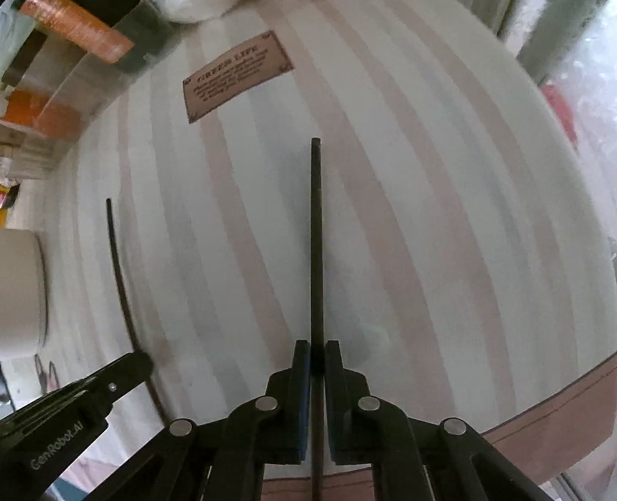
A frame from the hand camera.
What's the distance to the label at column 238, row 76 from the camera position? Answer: 153mm from the camera.
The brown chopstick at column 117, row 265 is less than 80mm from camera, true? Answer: no
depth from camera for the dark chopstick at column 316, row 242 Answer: It's about 133mm away.
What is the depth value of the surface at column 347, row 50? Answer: Close to 138mm.
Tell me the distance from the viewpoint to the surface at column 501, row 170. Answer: Approximately 115mm.
